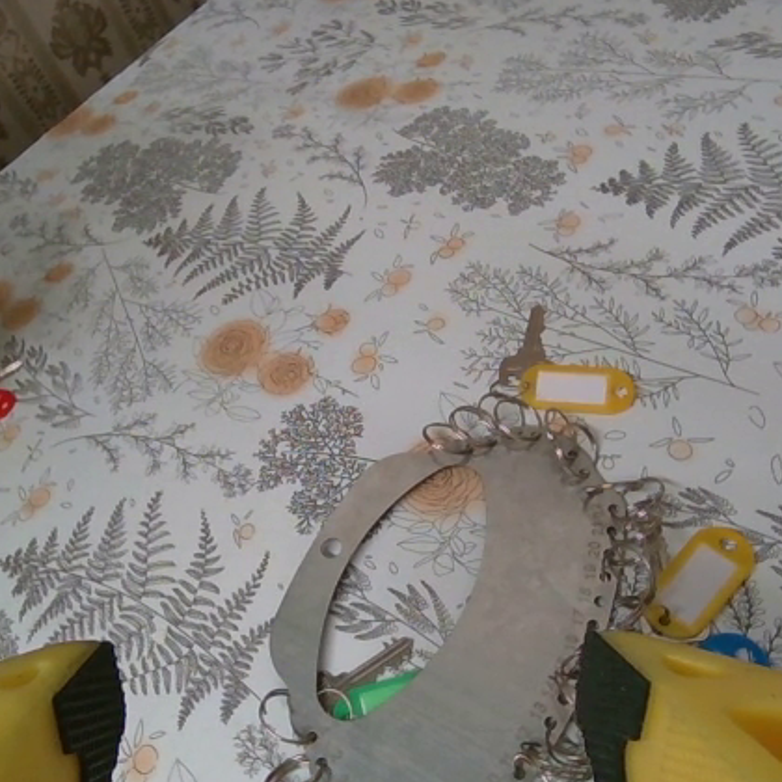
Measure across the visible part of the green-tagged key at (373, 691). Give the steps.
Actual span ~ 3.0 cm
Edge pixels: (335, 716), (405, 672)
Apparent span = sqrt((405 - 335)**2 + (716 - 672)**2) = 83 px
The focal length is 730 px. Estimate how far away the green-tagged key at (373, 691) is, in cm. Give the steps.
Distance from the camera = focal length * actual span / apparent span = 730 * 3.0 / 83 = 26.4 cm
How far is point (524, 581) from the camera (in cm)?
28.0
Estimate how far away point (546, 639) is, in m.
0.265
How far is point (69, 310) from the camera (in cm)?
47.1
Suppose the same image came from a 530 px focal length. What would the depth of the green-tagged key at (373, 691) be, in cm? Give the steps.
Distance from the camera = focal length * actual span / apparent span = 530 * 3.0 / 83 = 19.2 cm
